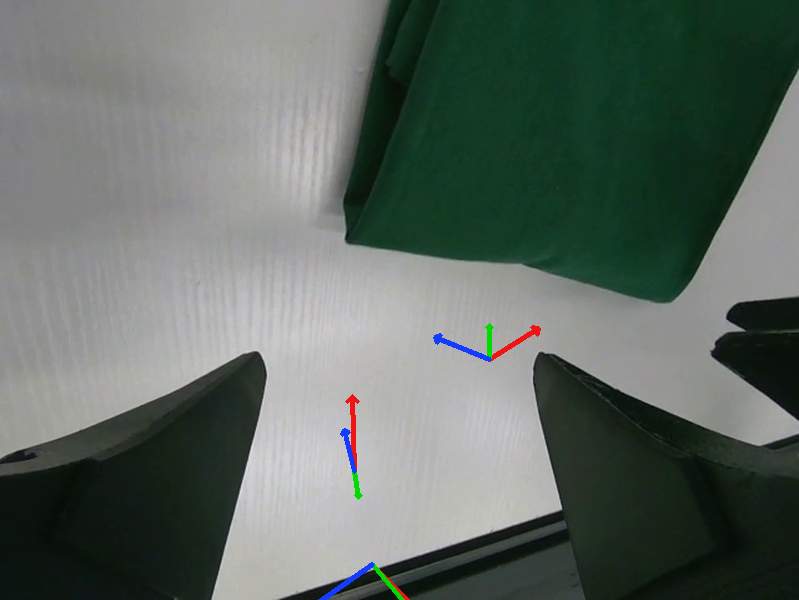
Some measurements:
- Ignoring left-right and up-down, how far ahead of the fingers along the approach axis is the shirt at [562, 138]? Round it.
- 11 cm.
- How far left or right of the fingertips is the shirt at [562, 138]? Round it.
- 7 cm right.
